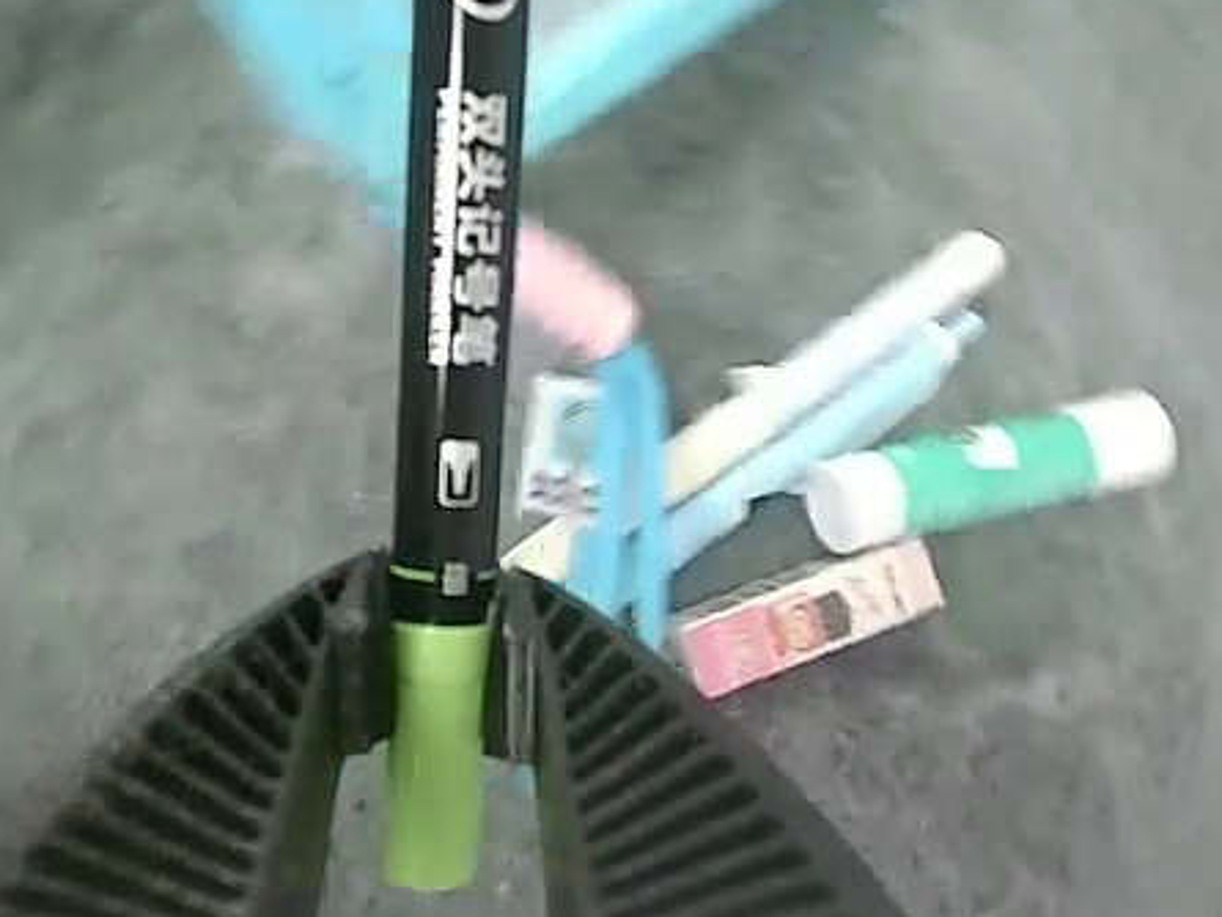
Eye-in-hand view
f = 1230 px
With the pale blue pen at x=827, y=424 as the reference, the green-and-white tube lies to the right in the picture.
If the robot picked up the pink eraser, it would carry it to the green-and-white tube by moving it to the right in the frame.
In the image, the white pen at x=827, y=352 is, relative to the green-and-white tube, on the left.
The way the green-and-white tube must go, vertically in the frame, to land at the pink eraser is down.
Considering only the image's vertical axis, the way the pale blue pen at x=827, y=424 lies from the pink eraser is up.
